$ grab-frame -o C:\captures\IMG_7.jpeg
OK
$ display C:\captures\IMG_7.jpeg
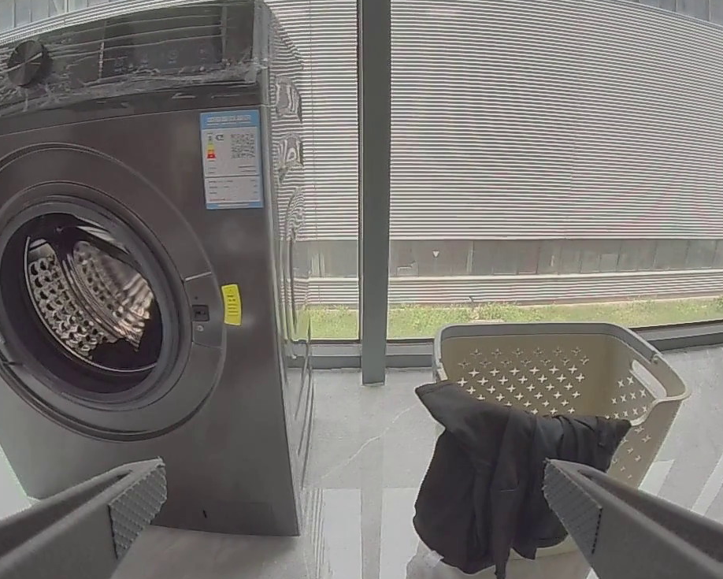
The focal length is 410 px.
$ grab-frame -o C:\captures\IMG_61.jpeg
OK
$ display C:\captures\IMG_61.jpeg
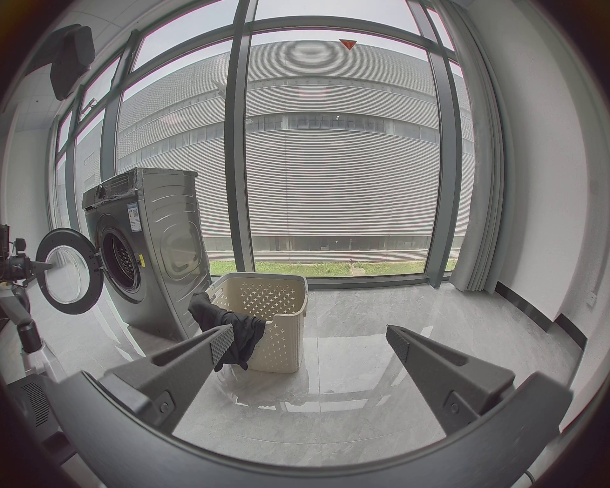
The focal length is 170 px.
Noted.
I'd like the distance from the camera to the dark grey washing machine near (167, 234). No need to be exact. Around 23 in.
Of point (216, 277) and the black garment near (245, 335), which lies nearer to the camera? The black garment near (245, 335).
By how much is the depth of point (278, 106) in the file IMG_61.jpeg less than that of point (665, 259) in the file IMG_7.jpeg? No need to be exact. 14 in.
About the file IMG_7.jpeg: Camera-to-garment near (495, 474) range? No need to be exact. Around 19 in.
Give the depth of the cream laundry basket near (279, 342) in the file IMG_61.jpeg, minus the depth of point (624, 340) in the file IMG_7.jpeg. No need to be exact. -7 in.
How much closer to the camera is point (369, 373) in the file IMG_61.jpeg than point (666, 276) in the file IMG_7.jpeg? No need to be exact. 27 in.
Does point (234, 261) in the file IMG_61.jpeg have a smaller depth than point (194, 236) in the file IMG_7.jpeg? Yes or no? No.
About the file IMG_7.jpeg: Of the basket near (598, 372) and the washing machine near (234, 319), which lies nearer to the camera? The washing machine.
